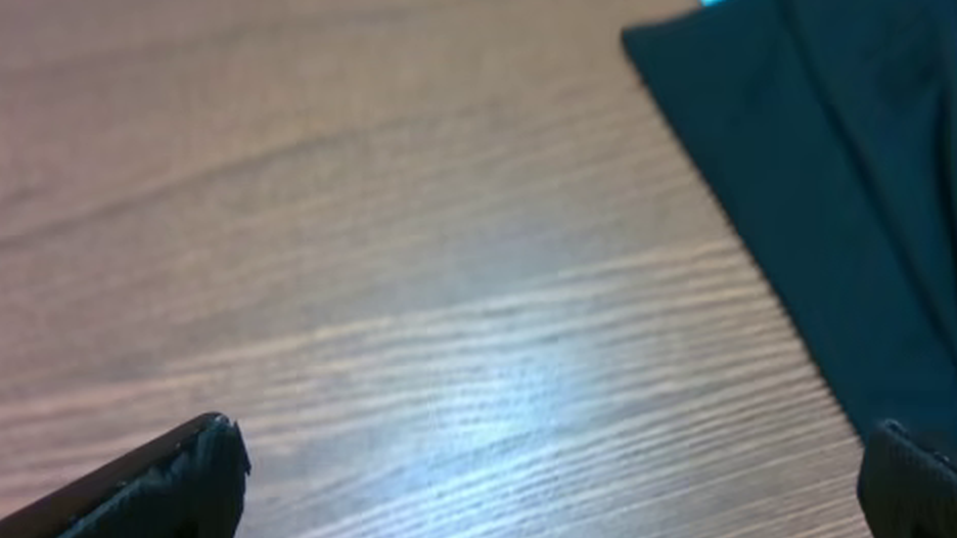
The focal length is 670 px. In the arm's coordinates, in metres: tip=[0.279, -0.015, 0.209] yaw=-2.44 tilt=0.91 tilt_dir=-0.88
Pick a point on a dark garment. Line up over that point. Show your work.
Dark garment: at (882, 97)
Going straight down, the gripper lands at: (543, 520)
Offset right in the picture ≈ 0.184 m
Offset up in the picture ≈ 0.211 m
Picture right, in the arm's axes = (cos(yaw), sin(yaw)) = (cos(-2.44), sin(-2.44)) = (-0.764, -0.645)
Picture up, in the arm's axes = (-sin(yaw), cos(yaw)) = (0.645, -0.764)
Move = offset right · picture right + offset up · picture up = 0.184 · (-0.764, -0.645) + 0.211 · (0.645, -0.764) = (-0.004, -0.280) m
New position = tip + move = (0.279, -0.015) + (-0.004, -0.280) = (0.275, -0.295) m
Length of the move = √((-0.004)² + (-0.280)²) = 0.280 m
Already lined up (within 0.02 m)? 0.280 ≥ 0.02, so no
